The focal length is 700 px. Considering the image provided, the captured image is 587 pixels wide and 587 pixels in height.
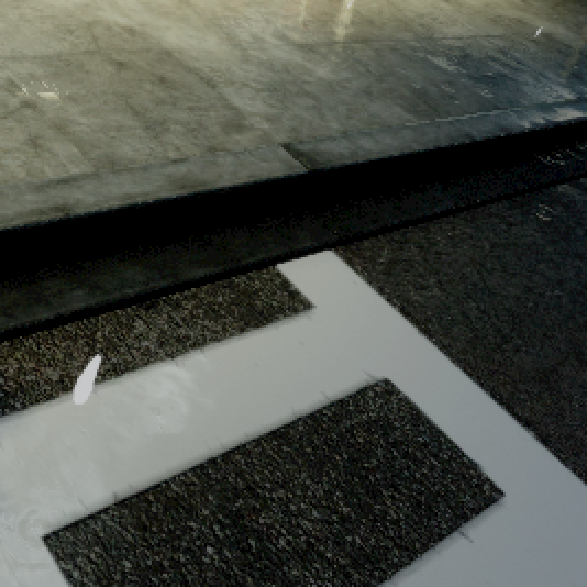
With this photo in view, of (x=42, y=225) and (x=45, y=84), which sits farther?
(x=45, y=84)

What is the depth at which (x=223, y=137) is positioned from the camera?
4.55m

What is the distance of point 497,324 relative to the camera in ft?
14.0

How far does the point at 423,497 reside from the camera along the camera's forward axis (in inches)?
120

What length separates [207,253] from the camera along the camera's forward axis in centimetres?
391

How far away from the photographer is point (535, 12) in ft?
29.6

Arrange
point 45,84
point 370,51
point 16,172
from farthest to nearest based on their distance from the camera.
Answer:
point 370,51 → point 45,84 → point 16,172

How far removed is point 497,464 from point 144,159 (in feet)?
8.30

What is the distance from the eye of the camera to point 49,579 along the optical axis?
2329 mm

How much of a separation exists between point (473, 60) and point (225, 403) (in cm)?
507

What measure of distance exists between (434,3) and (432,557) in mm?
6785

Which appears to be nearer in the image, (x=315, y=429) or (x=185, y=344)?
(x=315, y=429)

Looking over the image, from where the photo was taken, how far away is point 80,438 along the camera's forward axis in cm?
283

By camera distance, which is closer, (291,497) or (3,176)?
(291,497)

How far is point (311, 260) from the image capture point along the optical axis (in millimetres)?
4254

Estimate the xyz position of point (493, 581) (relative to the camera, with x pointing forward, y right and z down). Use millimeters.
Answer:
(2793, 839, 1212)

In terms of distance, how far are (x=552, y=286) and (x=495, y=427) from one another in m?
1.59

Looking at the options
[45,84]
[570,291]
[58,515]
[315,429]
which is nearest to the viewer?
[58,515]

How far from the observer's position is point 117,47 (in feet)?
16.8

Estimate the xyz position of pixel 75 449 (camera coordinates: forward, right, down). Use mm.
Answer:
(2779, -880, 642)

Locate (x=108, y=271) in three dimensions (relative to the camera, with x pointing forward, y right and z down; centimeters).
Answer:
(358, -92, -9)

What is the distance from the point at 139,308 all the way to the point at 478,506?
1.89 metres

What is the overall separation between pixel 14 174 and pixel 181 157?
3.15 ft
